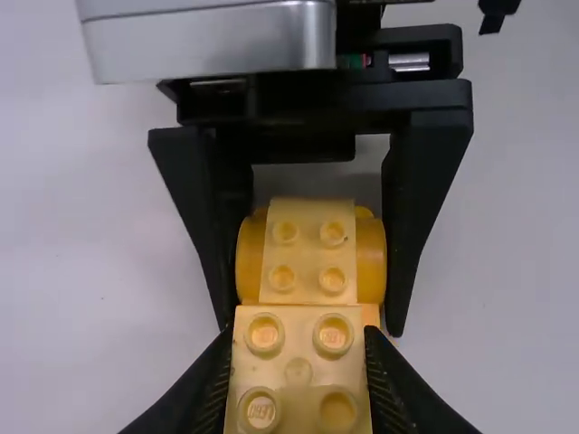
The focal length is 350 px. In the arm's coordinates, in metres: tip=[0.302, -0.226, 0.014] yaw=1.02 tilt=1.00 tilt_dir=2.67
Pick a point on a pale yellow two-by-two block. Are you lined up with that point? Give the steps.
Pale yellow two-by-two block: at (298, 372)
Going straight down, the gripper lands at: (299, 348)
Offset right in the picture: about 0.001 m
Offset up in the picture: about -0.008 m
Picture right, in the arm's axes = (cos(yaw), sin(yaw)) = (cos(1.02), sin(1.02)) = (0.523, 0.852)
Picture up, in the arm's axes = (-sin(yaw), cos(yaw)) = (-0.852, 0.523)
Move = offset right * picture right + offset up * picture up = 0.001 * (0.523, 0.852) + (-0.008) * (-0.852, 0.523) = (0.007, -0.003) m
New position = tip + move = (0.302, -0.226) + (0.007, -0.003) = (0.309, -0.229) m
Length of the move = sqrt(0.007^2 + (-0.003)^2) = 0.008 m
Lined up (within 0.02 m)? 0.008 < 0.02, so yes
